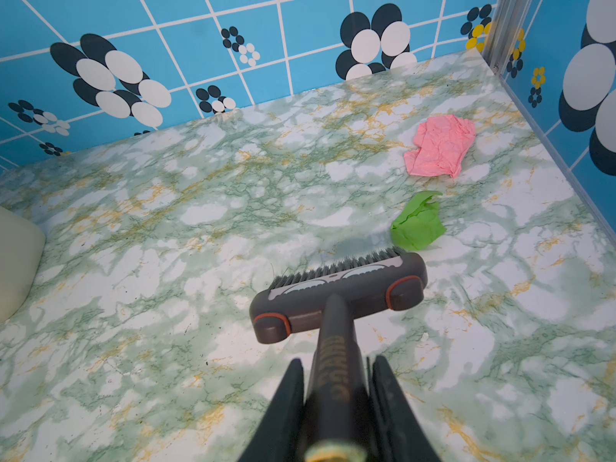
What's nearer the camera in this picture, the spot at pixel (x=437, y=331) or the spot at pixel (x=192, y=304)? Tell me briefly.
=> The spot at pixel (x=437, y=331) is nearer.
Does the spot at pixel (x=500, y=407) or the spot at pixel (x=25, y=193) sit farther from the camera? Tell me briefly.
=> Probably the spot at pixel (x=25, y=193).
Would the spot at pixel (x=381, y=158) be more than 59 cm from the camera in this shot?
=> no
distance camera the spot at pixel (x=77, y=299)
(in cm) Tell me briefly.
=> Around 44.8 cm.
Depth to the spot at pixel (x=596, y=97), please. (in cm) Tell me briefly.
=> Depth: 31.1 cm.
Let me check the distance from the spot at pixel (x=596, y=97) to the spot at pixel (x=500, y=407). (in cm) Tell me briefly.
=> Estimated: 40.0 cm.
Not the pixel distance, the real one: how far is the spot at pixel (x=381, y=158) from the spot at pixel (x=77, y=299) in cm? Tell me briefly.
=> They're about 52.9 cm apart.
